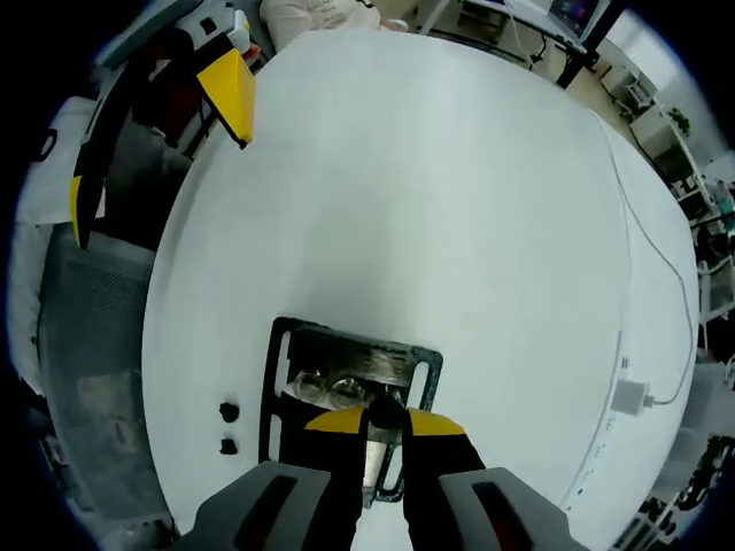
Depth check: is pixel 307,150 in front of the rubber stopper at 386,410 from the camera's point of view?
no
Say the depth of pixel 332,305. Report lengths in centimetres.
Its depth is about 18.7 centimetres.
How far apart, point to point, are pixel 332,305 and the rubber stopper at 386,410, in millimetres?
That's roughly 96 millimetres.
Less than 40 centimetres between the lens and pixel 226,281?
yes
